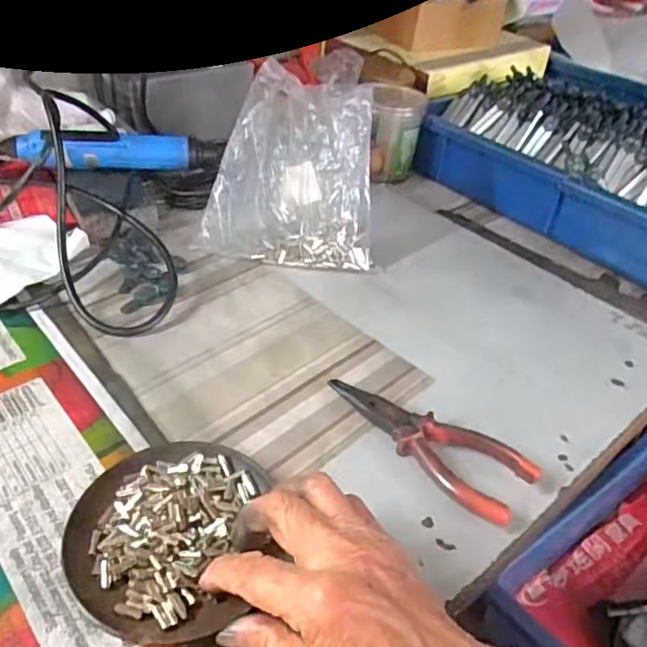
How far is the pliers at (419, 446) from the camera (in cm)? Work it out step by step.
Opposite edges: (338, 393), (508, 508)
True size across the view ≈ 13.7 cm
Apparent size = √((508 − 338)² + (508 − 393)²) = 205 px
Focal length ≈ 610 px
Distance = focal length × true size ÷ apparent size = 610 × 13.7 ÷ 205 = 40.8 cm
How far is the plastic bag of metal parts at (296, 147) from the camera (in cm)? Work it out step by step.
Opposite edges: (270, 57), (270, 264)
True size across the view ≈ 19.4 cm
Apparent size = 264 − 57 = 207 px
Distance = focal length × true size ÷ apparent size = 610 × 19.4 ÷ 207 = 57.2 cm
